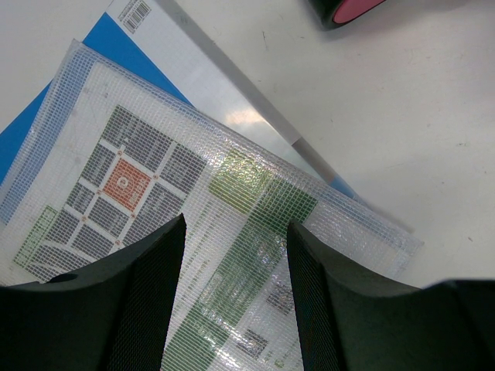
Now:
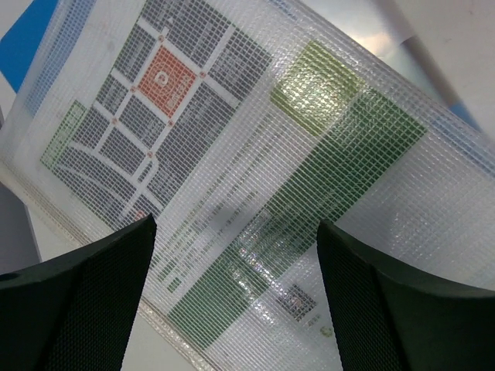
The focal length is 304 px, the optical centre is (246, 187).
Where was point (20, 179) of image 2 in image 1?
out of view
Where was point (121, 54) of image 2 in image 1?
[87, 166]
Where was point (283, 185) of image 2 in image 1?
[227, 252]
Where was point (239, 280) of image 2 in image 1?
[204, 335]
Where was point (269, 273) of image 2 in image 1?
[227, 324]
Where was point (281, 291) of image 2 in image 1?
[239, 337]
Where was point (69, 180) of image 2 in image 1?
[44, 274]
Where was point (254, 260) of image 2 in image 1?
[214, 315]
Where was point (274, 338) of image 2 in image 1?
out of view
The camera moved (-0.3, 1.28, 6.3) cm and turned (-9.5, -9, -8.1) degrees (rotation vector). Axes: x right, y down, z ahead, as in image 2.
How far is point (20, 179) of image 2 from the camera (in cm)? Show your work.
Same point in image 1: out of view, so can't triangulate
Depth ~ 24.3 cm
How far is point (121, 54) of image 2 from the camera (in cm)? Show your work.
Same point in image 1: (87, 166)
Lens distortion: small
Corrected for the turn = (87, 166) rotated by (9.5, 9, 8.1) degrees = (148, 99)
Disparity in y = 99 - 54 = 45 px
Pixels from centre = 99 - 187 = -88 px
Depth = (focal length * move down - pixels from centre * move ahead) / disparity = (304 * 1.28 - (-88) * 6.3) / 45 = (389.12 - (-554.4)) / 45 = 943.52 / 45 = 21.0 cm
